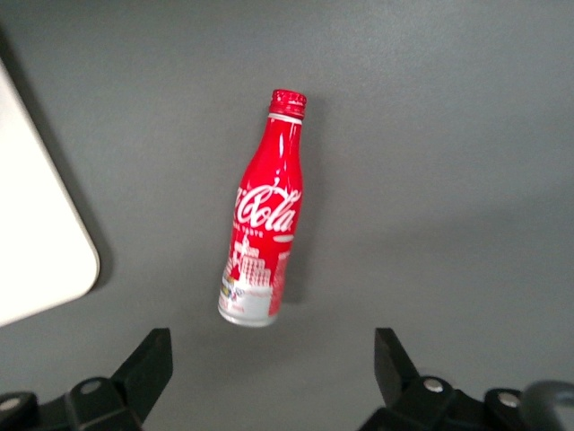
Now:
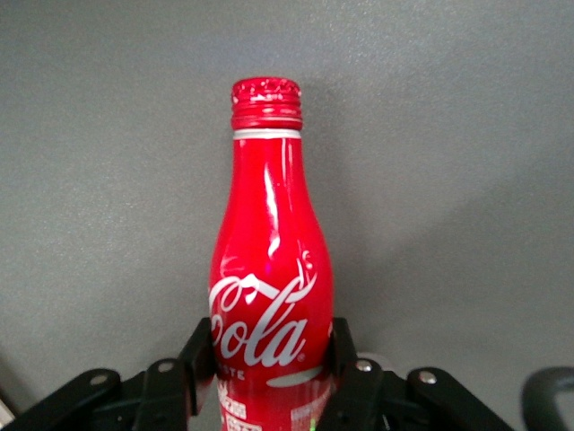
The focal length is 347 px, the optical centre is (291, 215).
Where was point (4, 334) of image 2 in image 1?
[95, 194]
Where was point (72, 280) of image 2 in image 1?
[142, 171]
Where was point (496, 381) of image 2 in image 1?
[367, 278]
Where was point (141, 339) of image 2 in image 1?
[174, 214]
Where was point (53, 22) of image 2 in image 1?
[166, 22]
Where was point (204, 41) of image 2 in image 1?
[248, 53]
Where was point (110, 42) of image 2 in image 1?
[195, 41]
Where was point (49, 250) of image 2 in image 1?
[132, 151]
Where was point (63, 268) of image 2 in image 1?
[138, 162]
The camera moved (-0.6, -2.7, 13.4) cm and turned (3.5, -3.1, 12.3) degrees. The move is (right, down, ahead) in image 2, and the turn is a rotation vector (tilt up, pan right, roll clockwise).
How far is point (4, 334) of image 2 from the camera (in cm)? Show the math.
In image 1: (95, 194)
Lens distortion: small
With the camera's turn undone = (95, 194) rotated by (-3.5, 3.1, -12.3) degrees = (121, 254)
Shift in x = 121 - 4 = 117 px
Pixels from centre = 121 - 291 = -170 px
Depth = (focal length × move right - pixels from centre × move ahead) / shift = (347 × (-0.6) - (-170) × 13.4) / 117 = (-208.2 - (-2278)) / 117 = 2069.8 / 117 = 17.7 cm
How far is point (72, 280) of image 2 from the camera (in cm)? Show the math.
In image 1: (142, 171)
Lens distortion: small
With the camera's turn undone = (142, 171) rotated by (-3.5, 3.1, -12.3) degrees = (161, 223)
Shift in x = 161 - 72 = 89 px
Pixels from centre = 161 - 291 = -130 px
Depth = (focal length × move right - pixels from centre × move ahead) / shift = (347 × (-0.6) - (-130) × 13.4) / 89 = (-208.2 - (-1742)) / 89 = 1533.8 / 89 = 17.2 cm
